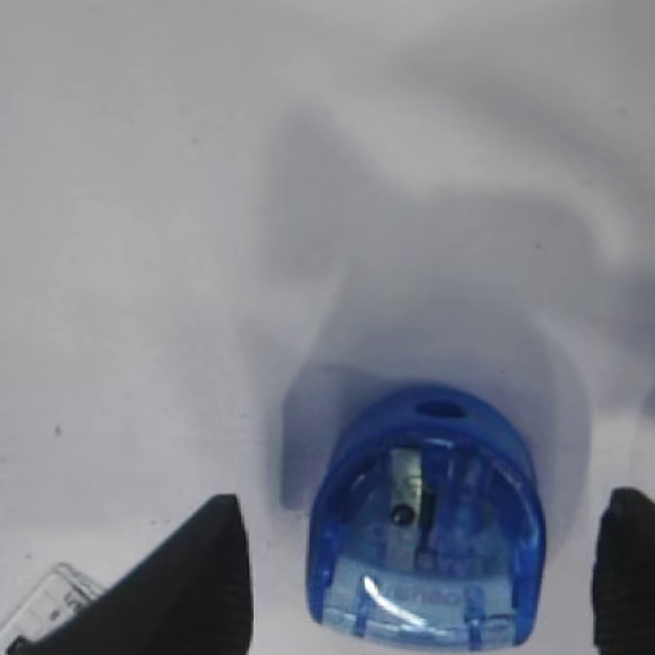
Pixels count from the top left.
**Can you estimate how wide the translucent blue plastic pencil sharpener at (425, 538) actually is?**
I'd estimate 4 cm.

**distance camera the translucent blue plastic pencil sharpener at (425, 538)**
It's about 12 cm away.

